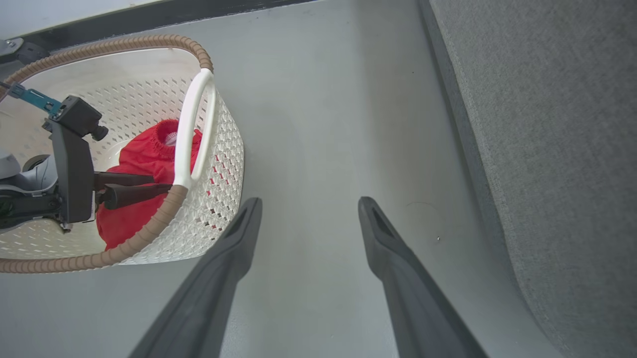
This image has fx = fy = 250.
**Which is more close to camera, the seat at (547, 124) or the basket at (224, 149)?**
The seat

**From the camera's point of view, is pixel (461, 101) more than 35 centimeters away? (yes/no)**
No

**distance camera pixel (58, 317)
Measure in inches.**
Around 12.3 inches

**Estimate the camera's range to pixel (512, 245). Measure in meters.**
Around 0.158 meters

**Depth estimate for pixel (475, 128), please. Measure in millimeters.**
Around 197 millimeters

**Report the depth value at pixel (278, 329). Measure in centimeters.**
Around 27.5 centimeters

